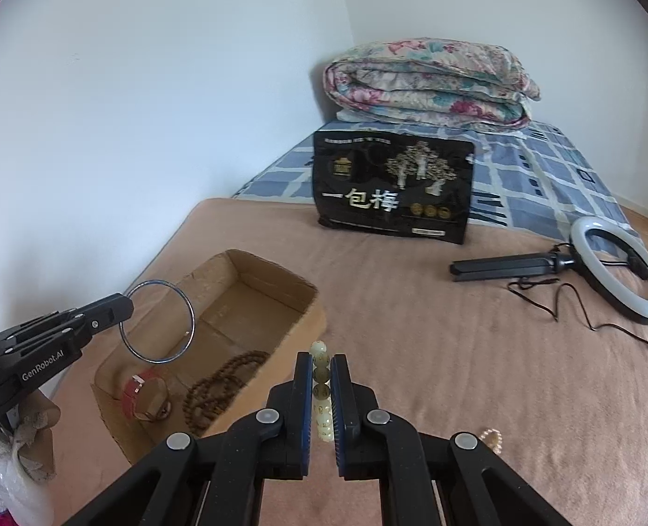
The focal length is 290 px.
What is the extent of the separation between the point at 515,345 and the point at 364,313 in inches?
7.36

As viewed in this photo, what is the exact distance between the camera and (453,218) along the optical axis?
0.37 m

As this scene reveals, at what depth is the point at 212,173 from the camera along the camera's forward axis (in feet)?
2.00

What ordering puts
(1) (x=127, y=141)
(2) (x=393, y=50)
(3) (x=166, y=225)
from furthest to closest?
(2) (x=393, y=50) → (3) (x=166, y=225) → (1) (x=127, y=141)

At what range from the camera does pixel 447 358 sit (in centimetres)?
27.2

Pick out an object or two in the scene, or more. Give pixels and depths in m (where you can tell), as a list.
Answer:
- blanket (454, 344): 0.283 m
- thin bangle (157, 321)
- cardboard box (284, 276): 0.324 m

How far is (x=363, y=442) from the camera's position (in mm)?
65

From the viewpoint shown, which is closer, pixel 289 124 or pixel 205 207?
pixel 205 207

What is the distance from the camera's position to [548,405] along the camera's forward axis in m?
0.20

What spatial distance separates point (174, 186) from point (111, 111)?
0.22m

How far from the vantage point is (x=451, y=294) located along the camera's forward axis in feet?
1.09

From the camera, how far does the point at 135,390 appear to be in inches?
8.76

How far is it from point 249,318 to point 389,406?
0.20 m

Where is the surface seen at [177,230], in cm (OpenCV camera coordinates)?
(-30.8, -7.2, 54.7)

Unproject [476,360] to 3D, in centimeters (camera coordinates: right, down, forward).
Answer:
(16.4, 10.1, 26.2)

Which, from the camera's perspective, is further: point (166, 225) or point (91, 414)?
point (166, 225)

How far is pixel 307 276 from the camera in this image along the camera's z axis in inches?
15.54

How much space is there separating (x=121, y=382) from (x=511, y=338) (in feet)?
1.56
